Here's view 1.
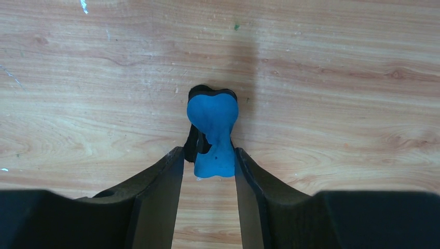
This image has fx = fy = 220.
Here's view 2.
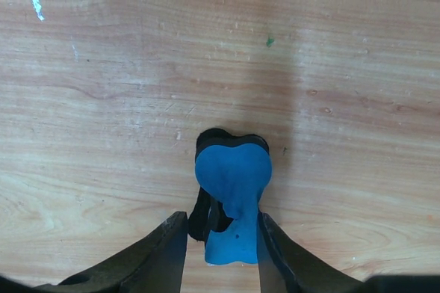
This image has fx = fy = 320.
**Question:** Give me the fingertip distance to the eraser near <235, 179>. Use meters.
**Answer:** Around 0.019 m

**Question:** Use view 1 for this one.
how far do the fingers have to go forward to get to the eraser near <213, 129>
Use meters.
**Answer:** Around 0.017 m

